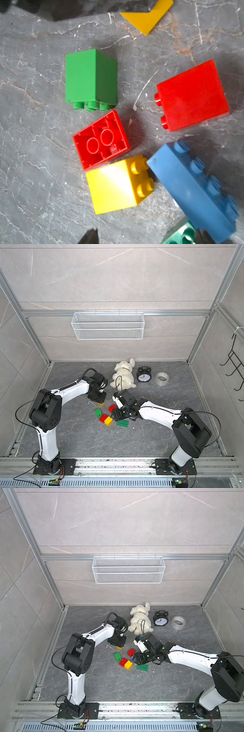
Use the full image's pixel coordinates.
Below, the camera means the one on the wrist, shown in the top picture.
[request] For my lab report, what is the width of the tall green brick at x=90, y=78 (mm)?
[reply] Roughly 43 mm.
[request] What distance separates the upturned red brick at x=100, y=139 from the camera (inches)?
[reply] Maybe 6.3 in.
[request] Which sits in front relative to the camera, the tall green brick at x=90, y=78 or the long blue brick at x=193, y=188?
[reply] The long blue brick is nearer the lens.
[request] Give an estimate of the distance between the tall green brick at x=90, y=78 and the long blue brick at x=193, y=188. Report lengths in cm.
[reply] It's about 10.8 cm.
